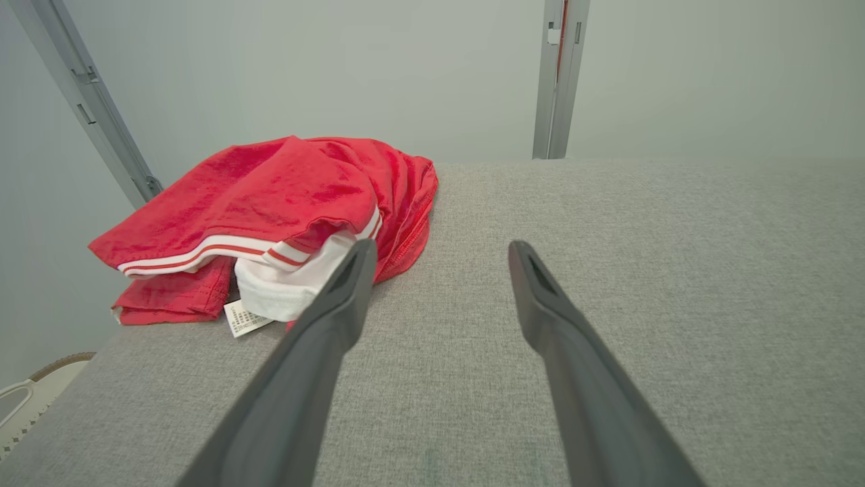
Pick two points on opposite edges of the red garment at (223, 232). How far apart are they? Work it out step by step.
Real size ≈ 29.5 cm
Opposite edges: (102, 260), (437, 184)
Size in pixels = sqrt((437 - 102)^2 + (260 - 184)^2) = 344 px
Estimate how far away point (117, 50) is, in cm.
69.3
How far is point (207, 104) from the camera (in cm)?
74.8
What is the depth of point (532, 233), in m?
0.286
